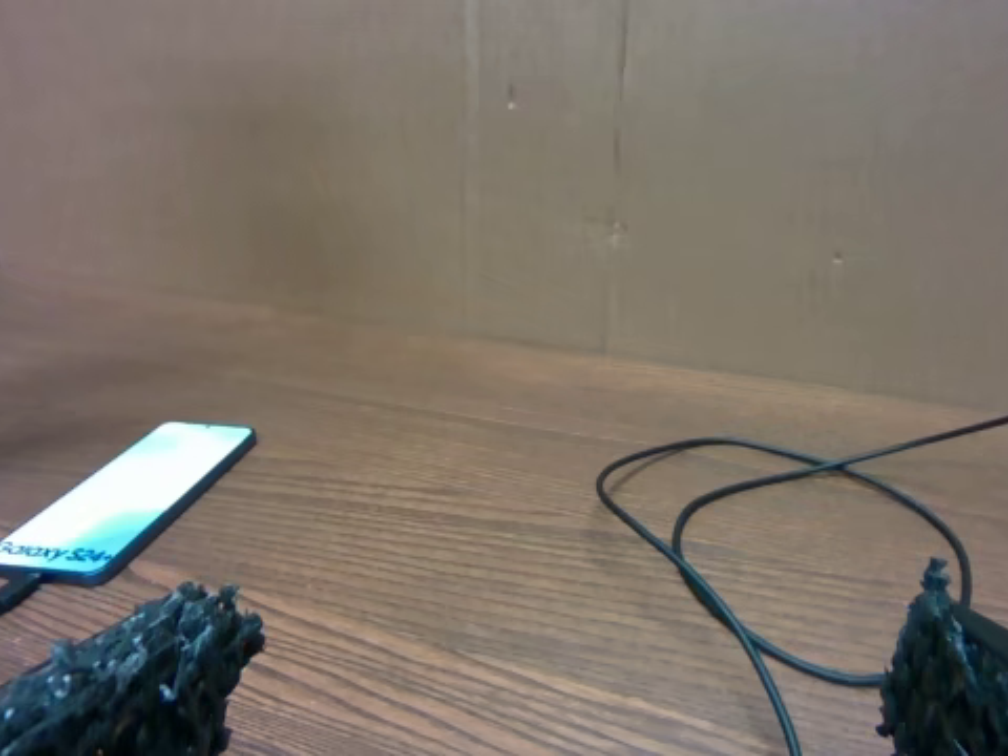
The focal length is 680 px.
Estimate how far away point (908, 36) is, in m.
0.501
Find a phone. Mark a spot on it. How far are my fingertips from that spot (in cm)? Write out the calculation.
Where the fingertips would meet: at (572, 625), depth ≈ 9.5 cm
Phone: at (97, 526), depth ≈ 39.2 cm
Ahead = object depth − fingertip depth = 39.2 − 9.5 = 29.7 cm
Right of the fingertips ≈ -27.6 cm
Down from the fingertips ≈ 5.3 cm
Total distance = √(ahead² + right² + down²) = √(29.7² + (-27.6)² + 5.3²) = 40.9 cm
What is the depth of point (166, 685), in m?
0.079
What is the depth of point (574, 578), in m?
0.378
